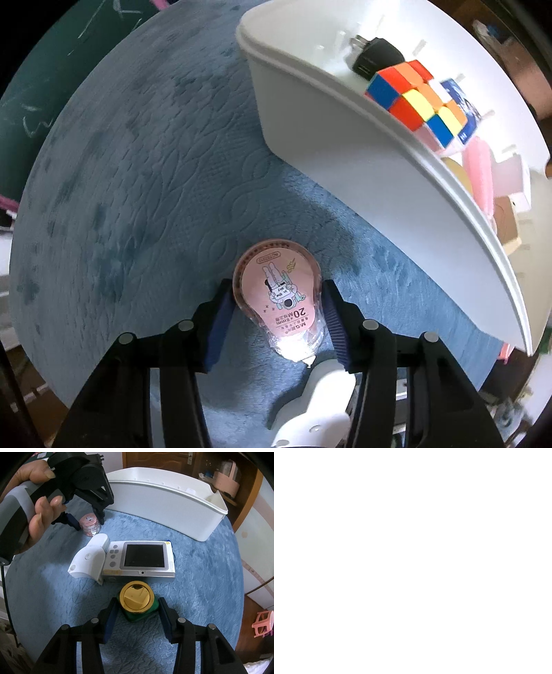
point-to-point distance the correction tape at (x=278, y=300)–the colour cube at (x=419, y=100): 12.4 centimeters
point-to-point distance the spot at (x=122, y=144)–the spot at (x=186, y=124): 5.3 centimeters
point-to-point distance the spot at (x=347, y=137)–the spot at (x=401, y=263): 9.9 centimeters
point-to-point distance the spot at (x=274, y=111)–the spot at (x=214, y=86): 8.6 centimeters
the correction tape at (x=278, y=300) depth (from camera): 9.8 centimeters
